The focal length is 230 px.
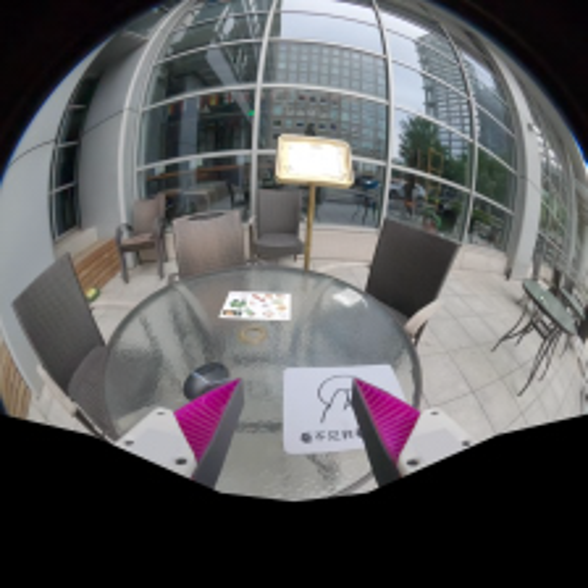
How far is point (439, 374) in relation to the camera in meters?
1.401

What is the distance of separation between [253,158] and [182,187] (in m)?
1.125

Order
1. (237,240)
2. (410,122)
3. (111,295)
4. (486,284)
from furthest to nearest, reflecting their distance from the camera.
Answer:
(486,284) > (410,122) > (111,295) > (237,240)

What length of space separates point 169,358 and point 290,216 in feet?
7.853

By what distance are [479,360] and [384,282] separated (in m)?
1.283

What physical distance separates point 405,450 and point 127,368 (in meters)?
0.619

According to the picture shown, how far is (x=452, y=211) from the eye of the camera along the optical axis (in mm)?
2953

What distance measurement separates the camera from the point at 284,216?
262.0cm

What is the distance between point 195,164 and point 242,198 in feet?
2.875

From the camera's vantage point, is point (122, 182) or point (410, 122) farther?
point (410, 122)

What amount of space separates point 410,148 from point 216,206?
291.2 centimetres

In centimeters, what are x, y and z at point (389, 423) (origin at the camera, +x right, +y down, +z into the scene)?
(4.6, 6.3, 9.1)

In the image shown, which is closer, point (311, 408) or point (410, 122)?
point (311, 408)

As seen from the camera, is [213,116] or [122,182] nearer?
[122,182]

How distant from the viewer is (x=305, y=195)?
9.879ft

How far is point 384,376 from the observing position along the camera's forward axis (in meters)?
0.489

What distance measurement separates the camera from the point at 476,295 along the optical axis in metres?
2.512

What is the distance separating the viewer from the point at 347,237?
3102mm

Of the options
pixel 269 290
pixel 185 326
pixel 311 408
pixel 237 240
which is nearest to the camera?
pixel 311 408

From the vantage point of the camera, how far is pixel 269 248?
91.40 inches

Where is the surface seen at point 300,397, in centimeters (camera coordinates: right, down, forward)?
(1.2, 21.6, 44.1)

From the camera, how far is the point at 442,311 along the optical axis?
2.151m

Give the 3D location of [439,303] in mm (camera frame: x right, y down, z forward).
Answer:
(750, 51, 1017)
